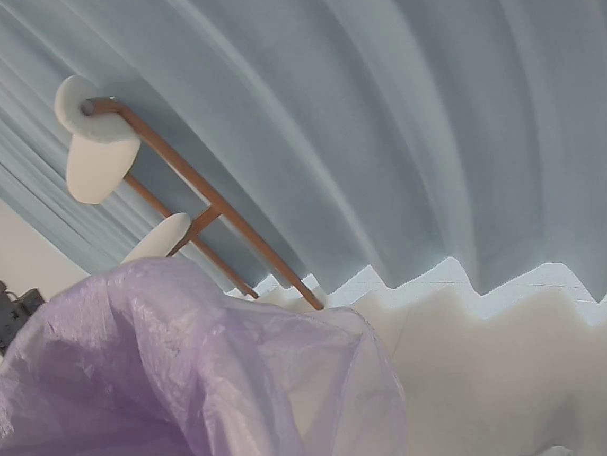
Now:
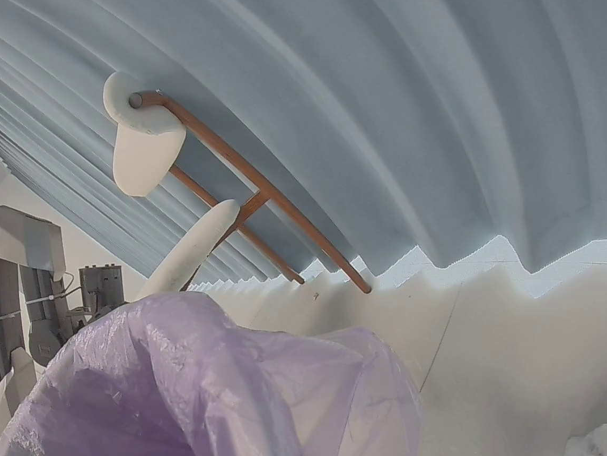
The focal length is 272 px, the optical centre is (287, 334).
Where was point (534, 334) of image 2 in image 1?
[482, 355]
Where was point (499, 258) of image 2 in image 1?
[449, 280]
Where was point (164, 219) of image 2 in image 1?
[118, 226]
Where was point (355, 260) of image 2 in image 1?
[307, 278]
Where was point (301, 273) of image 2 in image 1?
[255, 288]
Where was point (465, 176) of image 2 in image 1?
[417, 198]
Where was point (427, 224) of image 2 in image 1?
[378, 245]
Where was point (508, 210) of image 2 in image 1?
[459, 232]
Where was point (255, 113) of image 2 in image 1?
[210, 125]
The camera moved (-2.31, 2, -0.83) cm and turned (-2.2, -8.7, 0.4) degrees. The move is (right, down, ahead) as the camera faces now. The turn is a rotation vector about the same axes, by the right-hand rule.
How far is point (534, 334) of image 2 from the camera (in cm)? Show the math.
Match in image 1: (482, 355)
Lens distortion: too large to triangulate
Depth by eye ≈ 38.5 cm
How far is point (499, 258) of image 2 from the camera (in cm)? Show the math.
Match in image 1: (449, 280)
Lens distortion: too large to triangulate
Depth by eye ≈ 51.3 cm
